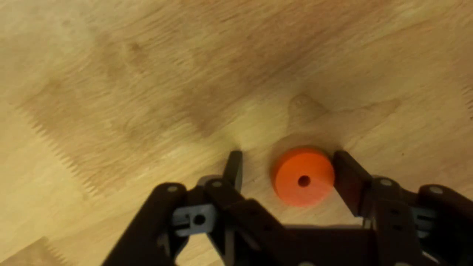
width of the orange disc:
36mm
